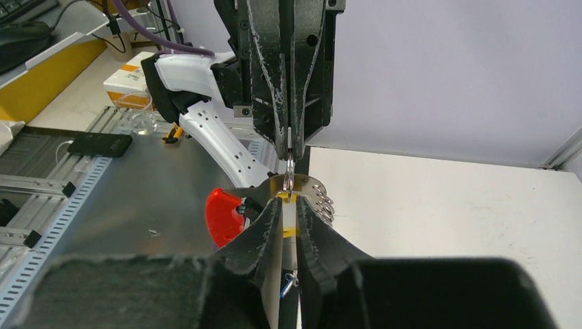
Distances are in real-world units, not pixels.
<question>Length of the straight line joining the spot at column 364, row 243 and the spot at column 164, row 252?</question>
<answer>407 millimeters</answer>
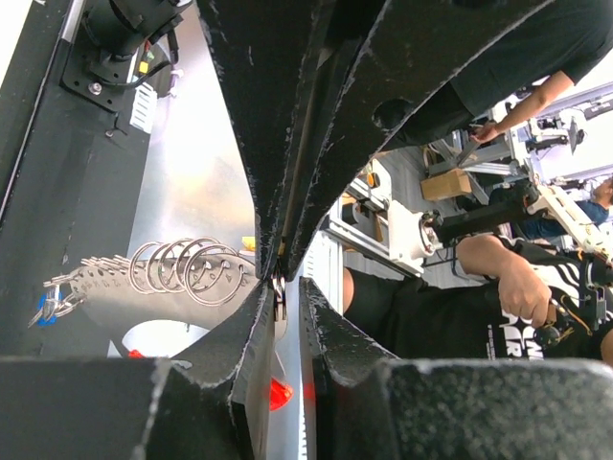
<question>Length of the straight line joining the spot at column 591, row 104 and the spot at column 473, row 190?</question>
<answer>1200 millimeters</answer>
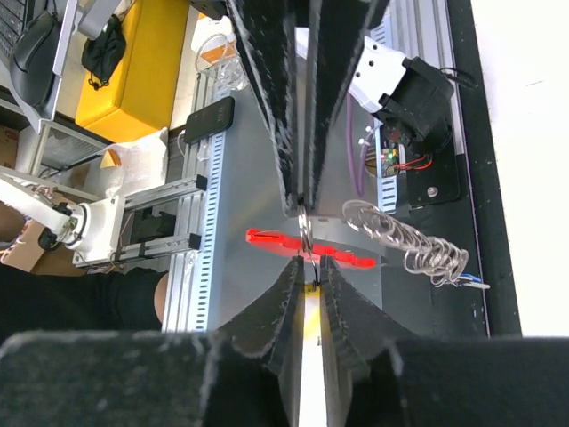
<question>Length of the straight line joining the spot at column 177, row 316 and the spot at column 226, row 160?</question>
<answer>316 millimeters</answer>
